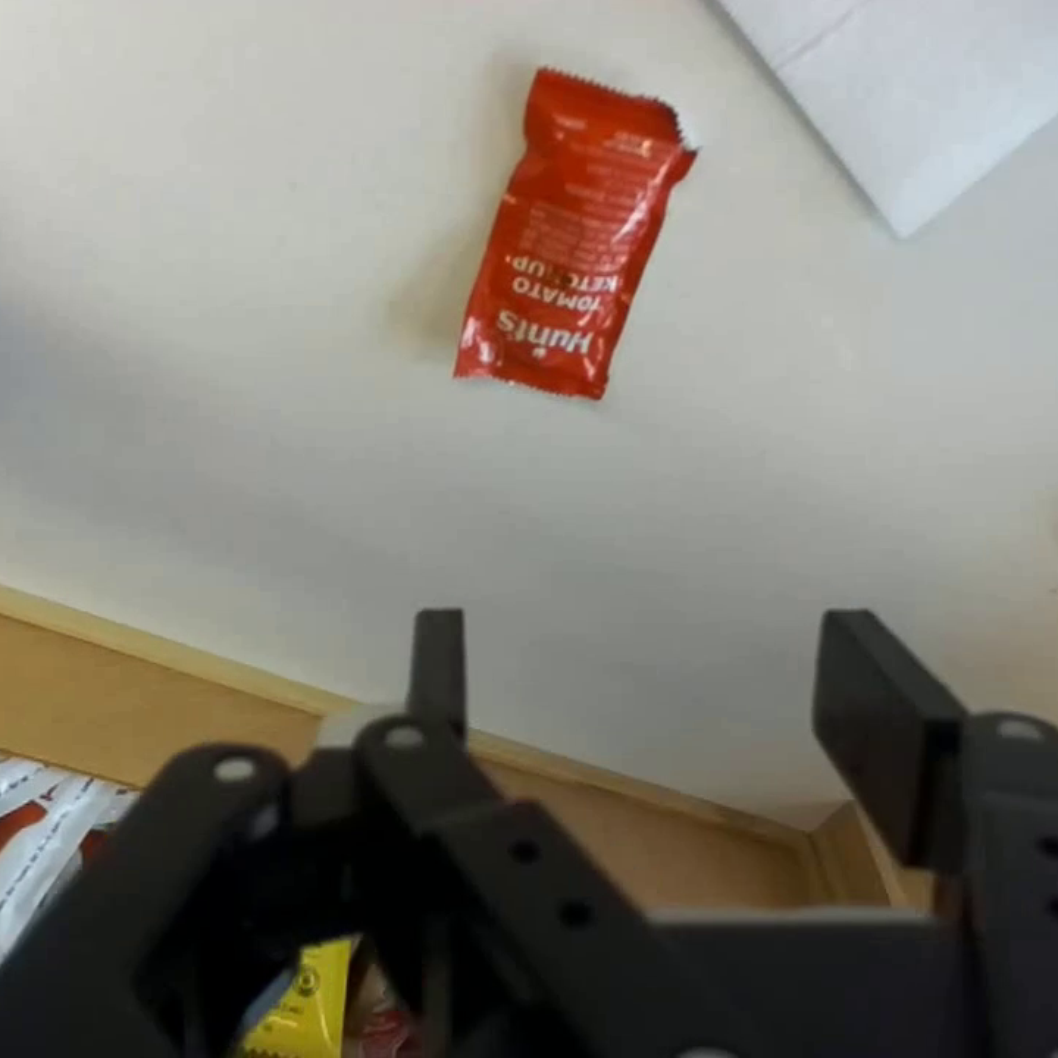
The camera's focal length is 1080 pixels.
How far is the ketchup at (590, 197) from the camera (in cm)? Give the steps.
Physical size ≈ 6.4 cm
Opposite edges: (535, 390), (621, 90)
Size in pixels = √((621 − 535)² + (390 − 90)²) = 312 px
Depth = focal length × physical size ÷ size in pixels = 1080 × 6.4 ÷ 312 = 22.2 cm
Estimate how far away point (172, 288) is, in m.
0.235
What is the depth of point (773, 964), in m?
0.090
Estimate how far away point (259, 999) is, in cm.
11.5
